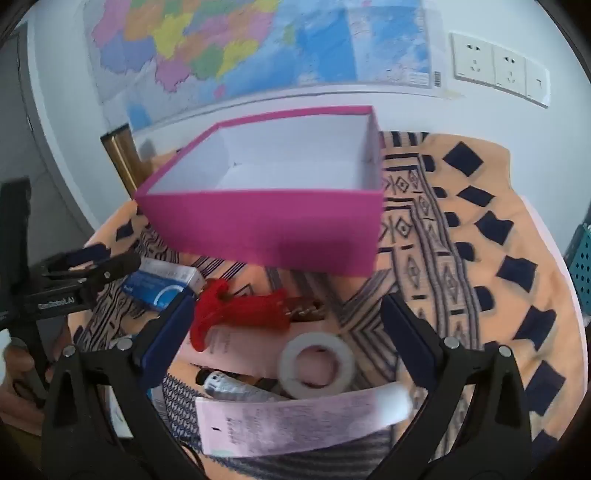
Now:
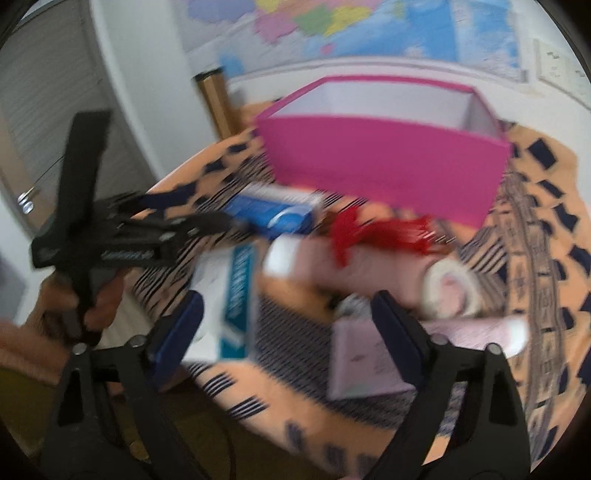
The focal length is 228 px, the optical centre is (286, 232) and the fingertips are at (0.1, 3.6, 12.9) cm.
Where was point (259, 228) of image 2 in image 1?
[148, 304]
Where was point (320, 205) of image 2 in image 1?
[199, 276]
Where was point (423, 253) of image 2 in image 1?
[284, 327]
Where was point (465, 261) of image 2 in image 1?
[344, 321]
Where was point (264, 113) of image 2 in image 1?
[142, 188]
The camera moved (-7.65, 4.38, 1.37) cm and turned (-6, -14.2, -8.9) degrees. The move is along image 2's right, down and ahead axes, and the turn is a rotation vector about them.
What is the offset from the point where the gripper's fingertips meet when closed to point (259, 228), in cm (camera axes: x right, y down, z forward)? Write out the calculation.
Same point in image 1: (148, 304)
Lens distortion: too large to triangulate
Depth ≈ 24.1 cm
Right of the camera = (x - centre x) * depth / focal length = (259 - 286) * 24.1 / 228 = -2.9 cm
Down from the camera = (y - centre y) * depth / focal length = (228 - 232) * 24.1 / 228 = -0.4 cm
Offset = (right, down, depth) - fingertips = (-2.9, -0.4, 24.1) - (0.1, 3.6, 12.9) = (-3.0, -4.0, 11.2) cm
Would the fingertips close on that exact spot? no
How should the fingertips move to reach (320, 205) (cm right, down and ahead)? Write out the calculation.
Same point in image 1: (199, 276)
Lens distortion: too large to triangulate
Depth ≈ 24.7 cm
Right of the camera = (x - centre x) * depth / focal length = (320 - 286) * 24.7 / 228 = 3.7 cm
Down from the camera = (y - centre y) * depth / focal length = (205 - 232) * 24.7 / 228 = -2.9 cm
Offset = (right, down, depth) - fingertips = (3.7, -2.9, 24.7) - (0.1, 3.6, 12.9) = (3.6, -6.5, 11.8) cm
Would the fingertips close on that exact spot? no
